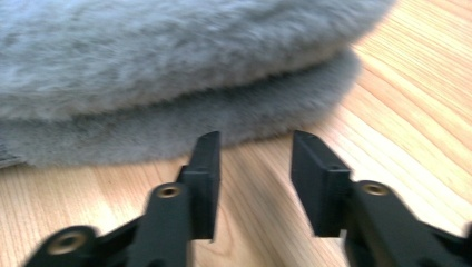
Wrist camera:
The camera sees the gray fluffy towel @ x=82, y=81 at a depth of 3.5 inches.
